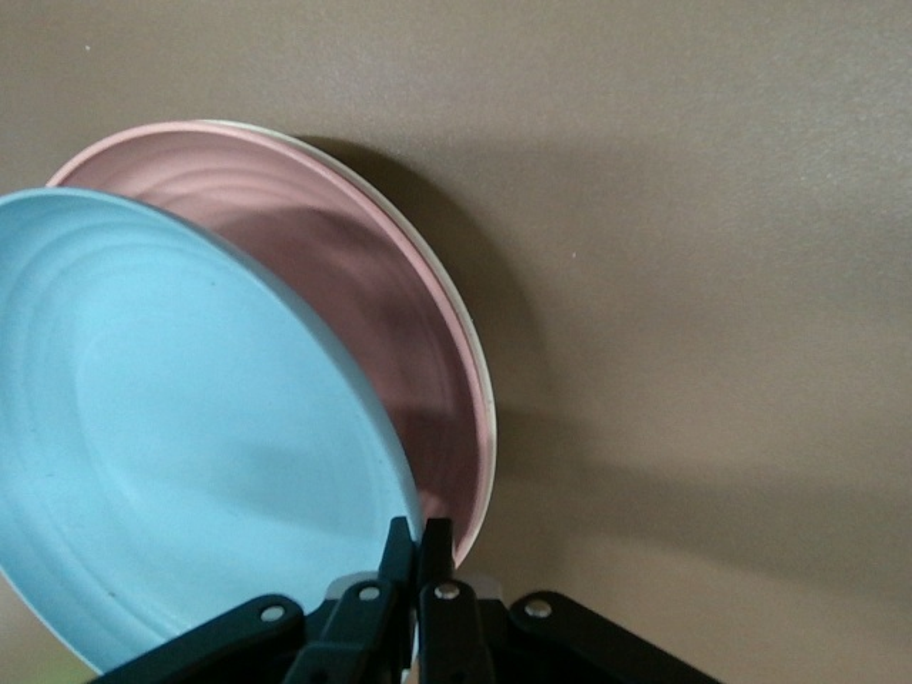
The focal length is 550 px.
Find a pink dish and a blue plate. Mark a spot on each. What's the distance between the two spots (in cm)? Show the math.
Pink dish: pixel (271, 193), depth ~ 18.8 cm
Blue plate: pixel (201, 452), depth ~ 18.9 cm
Difference across the image ~ 9.2 cm
Depth difference = 18.9 - 18.8 = 0.1 cm
Total distance = sqrt(difference across the image**2 + depth difference**2) = sqrt(9.2**2 + 0.1**2) = 9.2 cm
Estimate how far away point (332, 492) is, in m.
0.175
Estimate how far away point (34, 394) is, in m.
0.196
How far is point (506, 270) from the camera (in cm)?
18.7
